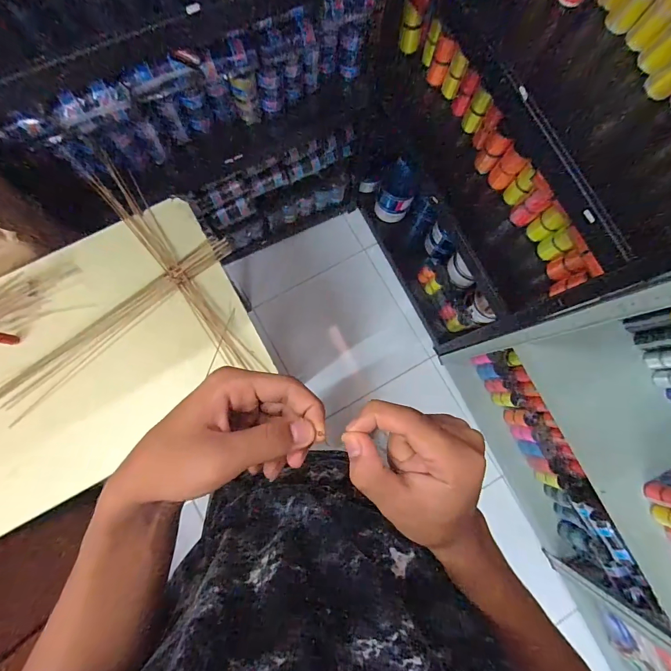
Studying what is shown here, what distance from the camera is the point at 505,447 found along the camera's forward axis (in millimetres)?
1310

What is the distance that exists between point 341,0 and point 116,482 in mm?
925

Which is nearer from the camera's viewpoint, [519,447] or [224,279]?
[224,279]

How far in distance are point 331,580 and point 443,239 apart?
3.848 feet

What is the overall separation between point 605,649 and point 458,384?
0.958 metres

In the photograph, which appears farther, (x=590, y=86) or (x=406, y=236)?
(x=406, y=236)

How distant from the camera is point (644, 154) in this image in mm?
609

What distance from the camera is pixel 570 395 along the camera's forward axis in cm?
83.7

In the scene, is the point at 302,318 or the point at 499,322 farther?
the point at 302,318

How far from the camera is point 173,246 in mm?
656

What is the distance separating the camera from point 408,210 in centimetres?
131.1

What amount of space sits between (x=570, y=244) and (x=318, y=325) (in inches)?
38.87

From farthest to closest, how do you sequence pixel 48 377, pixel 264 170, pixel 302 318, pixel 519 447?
pixel 302 318 → pixel 519 447 → pixel 264 170 → pixel 48 377

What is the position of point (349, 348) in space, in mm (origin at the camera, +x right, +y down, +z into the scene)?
(61, 56, 1560)

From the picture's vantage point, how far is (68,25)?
585 millimetres

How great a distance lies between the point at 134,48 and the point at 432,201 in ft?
2.964

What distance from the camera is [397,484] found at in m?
0.236

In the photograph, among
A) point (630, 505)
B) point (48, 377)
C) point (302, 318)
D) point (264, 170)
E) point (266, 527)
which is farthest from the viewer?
point (302, 318)

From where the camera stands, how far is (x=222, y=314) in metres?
0.638

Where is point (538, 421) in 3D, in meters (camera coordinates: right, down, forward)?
(0.655, 0.276, 1.166)

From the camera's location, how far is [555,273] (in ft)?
2.755

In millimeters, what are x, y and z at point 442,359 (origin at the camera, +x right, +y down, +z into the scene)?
(409, 90, 1379)

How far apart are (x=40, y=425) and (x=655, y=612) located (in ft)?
4.677
